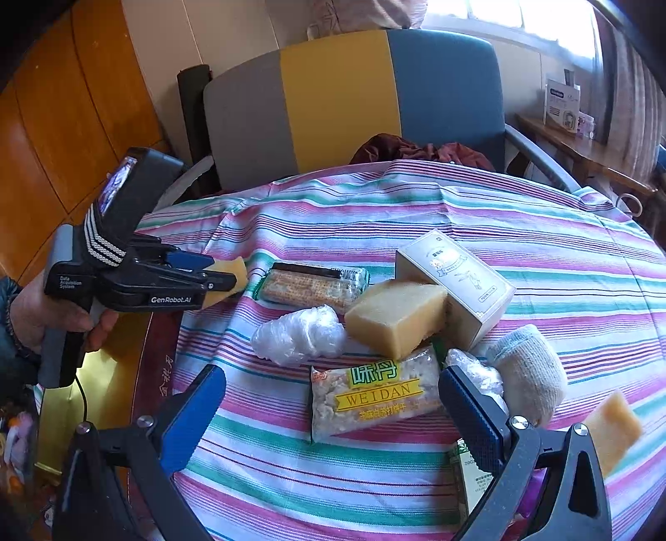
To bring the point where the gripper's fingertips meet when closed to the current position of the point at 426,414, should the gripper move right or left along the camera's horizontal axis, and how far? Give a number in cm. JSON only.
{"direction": "right", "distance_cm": 6.9}

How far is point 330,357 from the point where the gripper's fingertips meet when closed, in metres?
0.073

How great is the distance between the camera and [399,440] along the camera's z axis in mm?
154

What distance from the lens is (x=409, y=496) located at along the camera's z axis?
125 mm

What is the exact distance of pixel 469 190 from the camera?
0.327 m

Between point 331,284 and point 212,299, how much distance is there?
11.7 cm

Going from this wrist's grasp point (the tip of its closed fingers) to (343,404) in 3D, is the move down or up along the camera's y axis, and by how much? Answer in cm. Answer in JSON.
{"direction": "down", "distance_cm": 3.9}

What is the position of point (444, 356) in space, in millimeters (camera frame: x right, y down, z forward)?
(87, 51, 180)

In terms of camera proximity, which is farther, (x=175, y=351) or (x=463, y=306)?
(x=175, y=351)

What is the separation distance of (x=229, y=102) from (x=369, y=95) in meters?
0.531

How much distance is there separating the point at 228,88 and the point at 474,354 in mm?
1101

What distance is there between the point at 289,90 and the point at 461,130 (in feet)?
1.930

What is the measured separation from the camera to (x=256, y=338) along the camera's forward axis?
0.201 meters

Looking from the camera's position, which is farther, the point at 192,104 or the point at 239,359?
the point at 192,104

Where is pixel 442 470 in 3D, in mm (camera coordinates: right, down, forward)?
(76, 123, 132)

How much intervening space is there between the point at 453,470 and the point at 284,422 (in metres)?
0.131

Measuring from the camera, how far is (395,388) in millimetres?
161

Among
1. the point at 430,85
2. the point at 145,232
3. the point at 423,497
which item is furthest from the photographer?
the point at 430,85

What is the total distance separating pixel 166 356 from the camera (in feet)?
0.672

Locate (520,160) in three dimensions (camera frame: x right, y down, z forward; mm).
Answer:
(858, -594, 815)

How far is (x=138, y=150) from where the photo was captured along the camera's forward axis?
0.113 metres

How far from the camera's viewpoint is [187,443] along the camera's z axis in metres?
0.070

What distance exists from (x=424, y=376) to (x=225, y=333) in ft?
0.575

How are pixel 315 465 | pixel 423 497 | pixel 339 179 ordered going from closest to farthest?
pixel 423 497 < pixel 315 465 < pixel 339 179

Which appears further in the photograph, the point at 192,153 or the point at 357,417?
the point at 192,153

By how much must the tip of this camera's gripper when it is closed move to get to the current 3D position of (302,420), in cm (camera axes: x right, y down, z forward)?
(-2.3, 6.1, 4.7)

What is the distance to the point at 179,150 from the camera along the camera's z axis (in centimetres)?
111.3
